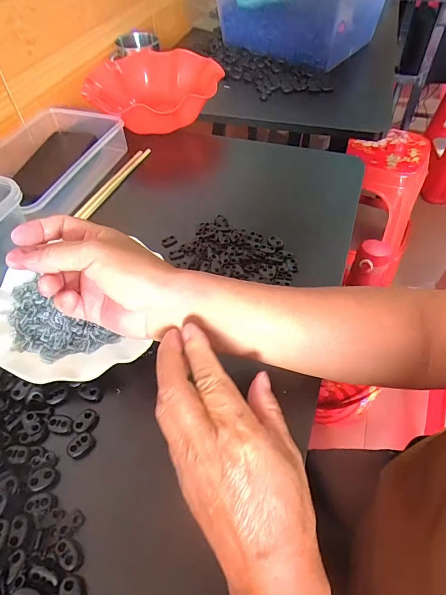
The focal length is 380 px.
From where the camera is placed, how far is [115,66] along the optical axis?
702mm

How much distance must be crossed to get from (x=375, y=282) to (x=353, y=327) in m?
0.477

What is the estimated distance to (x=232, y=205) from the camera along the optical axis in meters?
0.751

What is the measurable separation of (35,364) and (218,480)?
0.723ft

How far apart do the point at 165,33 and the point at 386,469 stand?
1263 mm

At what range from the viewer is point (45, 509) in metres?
0.278

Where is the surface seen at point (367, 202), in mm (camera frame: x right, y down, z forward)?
(574, -380, 1502)

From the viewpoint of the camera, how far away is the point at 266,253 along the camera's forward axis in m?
0.440

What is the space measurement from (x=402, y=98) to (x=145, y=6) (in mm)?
1586

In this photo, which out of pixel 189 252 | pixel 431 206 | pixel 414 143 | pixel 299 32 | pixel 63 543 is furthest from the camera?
pixel 431 206

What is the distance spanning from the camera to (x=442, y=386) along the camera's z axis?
316mm

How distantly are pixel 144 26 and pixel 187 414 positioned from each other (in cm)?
89.7

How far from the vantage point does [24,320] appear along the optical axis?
1.237 feet

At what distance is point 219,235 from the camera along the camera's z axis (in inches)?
18.21

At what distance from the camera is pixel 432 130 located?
5.865 ft

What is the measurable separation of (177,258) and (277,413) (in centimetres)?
25.1

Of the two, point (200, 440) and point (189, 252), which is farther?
point (189, 252)

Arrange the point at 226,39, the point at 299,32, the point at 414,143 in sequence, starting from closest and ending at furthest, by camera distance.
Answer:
1. the point at 299,32
2. the point at 226,39
3. the point at 414,143

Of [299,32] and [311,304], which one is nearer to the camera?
[311,304]

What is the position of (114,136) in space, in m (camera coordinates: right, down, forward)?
(-0.173, -0.256, 0.599)

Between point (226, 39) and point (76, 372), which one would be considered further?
point (226, 39)

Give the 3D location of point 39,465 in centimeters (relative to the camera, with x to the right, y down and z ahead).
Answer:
(-14.7, 13.4, 30.0)

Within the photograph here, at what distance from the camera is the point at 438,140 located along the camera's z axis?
186.8 cm
